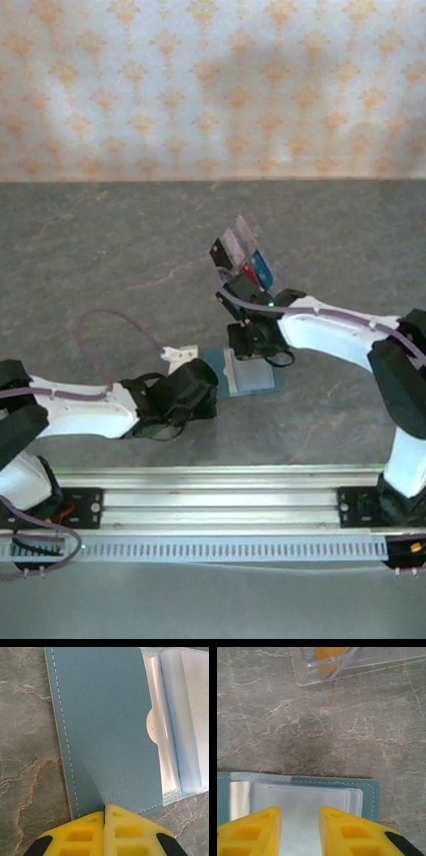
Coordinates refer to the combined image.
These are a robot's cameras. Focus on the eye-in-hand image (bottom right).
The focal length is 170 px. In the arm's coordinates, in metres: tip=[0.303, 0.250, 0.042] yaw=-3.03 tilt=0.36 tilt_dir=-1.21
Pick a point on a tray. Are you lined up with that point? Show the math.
Tray: pixel (345, 664)
Where the gripper would land: (303, 797)
Gap right in the picture ≈ 0.028 m
Gap up in the picture ≈ 0.087 m
Picture right, in the arm's axes = (cos(yaw), sin(yaw)) = (cos(-3.03), sin(-3.03)) = (-0.994, -0.111)
Picture up, in the arm's axes = (-sin(yaw), cos(yaw)) = (0.111, -0.994)
Move = gap right × picture right + gap up × picture up = 0.028 × (-0.994, -0.111) + 0.087 × (0.111, -0.994) = (-0.018, -0.090) m
New position = tip + move = (0.303, 0.250) + (-0.018, -0.090) = (0.285, 0.160) m
Length of the move = √((-0.018)² + (-0.090)²) = 0.092 m
Lined up (within 0.02 m)? 0.092 ≥ 0.02, so no
